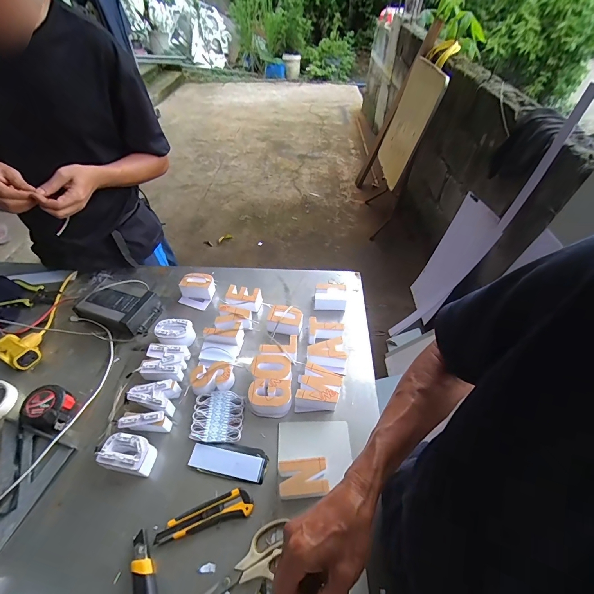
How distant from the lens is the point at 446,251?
1603 mm

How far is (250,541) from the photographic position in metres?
0.486

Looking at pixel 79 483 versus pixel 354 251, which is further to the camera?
pixel 354 251

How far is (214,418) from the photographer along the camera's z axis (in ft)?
2.009

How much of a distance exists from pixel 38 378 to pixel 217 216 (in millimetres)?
1883

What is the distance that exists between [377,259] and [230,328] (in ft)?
4.978

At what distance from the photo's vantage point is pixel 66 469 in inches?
22.08

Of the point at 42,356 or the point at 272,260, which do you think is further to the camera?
the point at 272,260

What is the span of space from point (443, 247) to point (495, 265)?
0.357 metres

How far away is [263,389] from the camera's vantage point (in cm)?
63.0

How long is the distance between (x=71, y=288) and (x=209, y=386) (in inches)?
21.54

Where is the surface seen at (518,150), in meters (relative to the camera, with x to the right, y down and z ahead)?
(0.869, -0.574, 1.193)

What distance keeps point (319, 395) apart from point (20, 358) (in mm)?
674

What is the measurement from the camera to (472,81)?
1613 mm

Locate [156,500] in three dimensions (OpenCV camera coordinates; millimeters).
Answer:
(-247, 359, 535)

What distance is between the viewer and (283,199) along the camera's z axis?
2.567 metres

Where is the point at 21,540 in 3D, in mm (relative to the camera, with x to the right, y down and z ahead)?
(-451, 398, 497)

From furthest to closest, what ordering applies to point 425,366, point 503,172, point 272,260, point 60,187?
point 272,260
point 503,172
point 60,187
point 425,366

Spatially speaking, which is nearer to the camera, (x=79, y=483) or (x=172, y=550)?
(x=172, y=550)

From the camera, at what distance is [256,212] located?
7.979ft

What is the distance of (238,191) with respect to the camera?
8.575 feet

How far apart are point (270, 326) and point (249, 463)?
0.302 m

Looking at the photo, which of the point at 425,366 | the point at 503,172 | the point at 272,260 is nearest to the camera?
the point at 425,366
